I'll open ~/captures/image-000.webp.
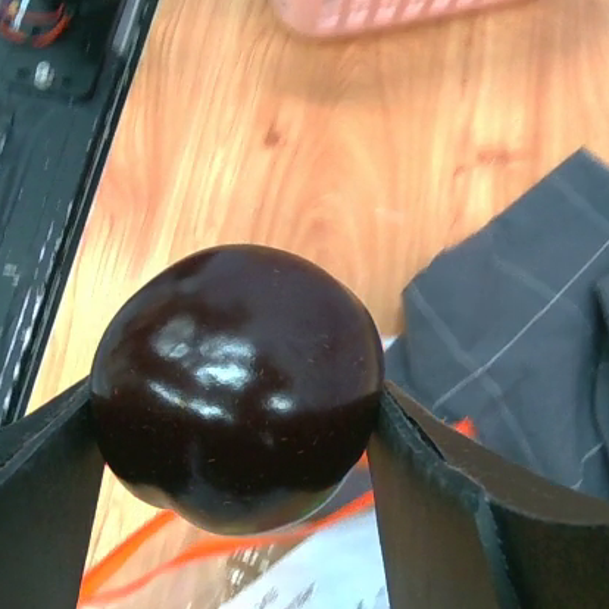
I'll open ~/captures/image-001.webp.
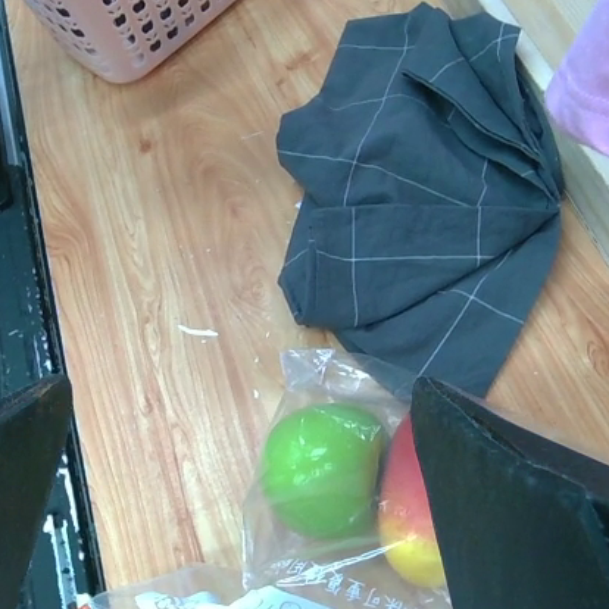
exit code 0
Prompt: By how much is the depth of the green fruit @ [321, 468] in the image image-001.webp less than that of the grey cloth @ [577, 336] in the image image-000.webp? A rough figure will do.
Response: 5 cm

